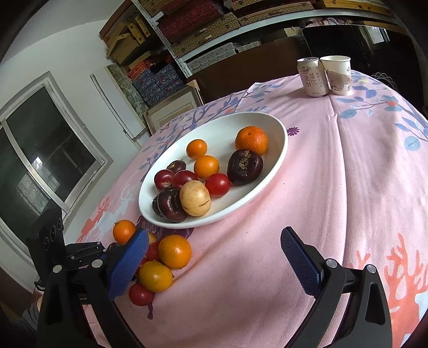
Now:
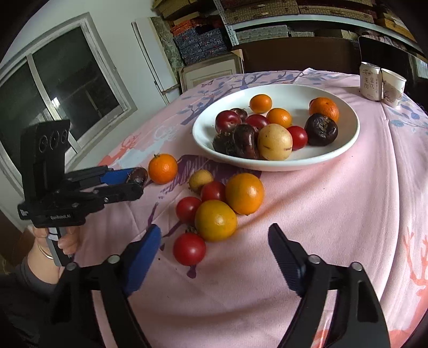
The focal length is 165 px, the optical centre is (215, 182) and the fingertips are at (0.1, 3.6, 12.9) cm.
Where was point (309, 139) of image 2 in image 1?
[232, 181]
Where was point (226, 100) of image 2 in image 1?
[168, 152]
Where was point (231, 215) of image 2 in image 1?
[164, 272]
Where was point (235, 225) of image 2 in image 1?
[171, 278]
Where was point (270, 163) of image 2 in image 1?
[191, 223]
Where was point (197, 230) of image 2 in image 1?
[142, 284]
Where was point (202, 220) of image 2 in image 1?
[143, 278]
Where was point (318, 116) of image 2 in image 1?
[239, 154]
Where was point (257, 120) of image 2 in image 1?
[181, 178]
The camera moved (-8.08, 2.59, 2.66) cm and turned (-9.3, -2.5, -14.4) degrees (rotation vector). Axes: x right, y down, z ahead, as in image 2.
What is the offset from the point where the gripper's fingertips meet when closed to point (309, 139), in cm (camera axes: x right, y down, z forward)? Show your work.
In image 1: (232, 181)
Lens distortion: too large to triangulate
Depth ≈ 17.4 cm
Right of the camera ≈ 11.5 cm
Down from the camera ≈ -5.3 cm
Offset = (right, down, depth) − fingertips = (11.5, -5.3, 17.4) − (0.1, 3.6, 12.9) = (11.4, -8.9, 4.5) cm
Would closing now pinch that exact spot? no
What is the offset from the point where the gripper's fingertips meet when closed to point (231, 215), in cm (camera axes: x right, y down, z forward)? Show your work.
In image 1: (164, 272)
Lens distortion: too large to triangulate
Depth ≈ 13.7 cm
Right of the camera = (x − centre x) × depth ÷ focal length = (231 − 215) × 13.7 ÷ 165 = 1.3 cm
Down from the camera = (y − centre y) × depth ÷ focal length = (215 − 182) × 13.7 ÷ 165 = 2.7 cm
Offset = (right, down, depth) − fingertips = (1.3, 2.7, 13.7) − (0.1, 3.6, 12.9) = (1.2, -0.9, 0.8) cm
Would closing now pinch that exact spot? maybe
